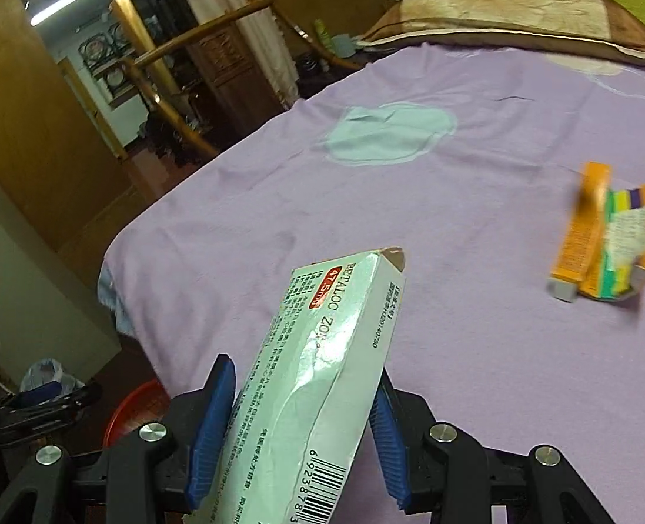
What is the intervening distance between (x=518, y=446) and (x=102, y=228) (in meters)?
1.844

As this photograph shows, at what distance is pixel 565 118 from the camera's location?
1.013 ft

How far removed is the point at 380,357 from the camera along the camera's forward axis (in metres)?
0.102

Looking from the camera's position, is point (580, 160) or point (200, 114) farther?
point (200, 114)

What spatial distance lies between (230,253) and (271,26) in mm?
1863

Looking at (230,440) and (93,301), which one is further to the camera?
(93,301)

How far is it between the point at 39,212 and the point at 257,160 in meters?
1.506

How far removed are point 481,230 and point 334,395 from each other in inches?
7.85

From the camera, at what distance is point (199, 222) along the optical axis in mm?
361

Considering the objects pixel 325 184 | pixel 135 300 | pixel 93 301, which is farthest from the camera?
pixel 93 301

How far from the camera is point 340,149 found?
0.388 m

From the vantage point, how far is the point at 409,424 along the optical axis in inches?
3.26

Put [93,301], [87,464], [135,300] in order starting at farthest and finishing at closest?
[93,301], [135,300], [87,464]

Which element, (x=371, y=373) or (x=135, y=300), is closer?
(x=371, y=373)

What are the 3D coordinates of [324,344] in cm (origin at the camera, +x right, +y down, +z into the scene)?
(0.1, 2.3, 10.1)

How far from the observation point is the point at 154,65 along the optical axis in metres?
3.140

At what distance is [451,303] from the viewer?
213mm

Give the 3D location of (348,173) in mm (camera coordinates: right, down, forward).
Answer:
(26, -87, 349)

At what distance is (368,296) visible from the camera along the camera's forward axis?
0.348ft

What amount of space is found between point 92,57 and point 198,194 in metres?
5.192

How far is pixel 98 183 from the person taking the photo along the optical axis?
146.1 cm

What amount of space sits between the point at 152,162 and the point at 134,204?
2.675 m

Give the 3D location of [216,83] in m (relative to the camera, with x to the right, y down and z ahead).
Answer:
(-0.310, -0.542, 0.966)
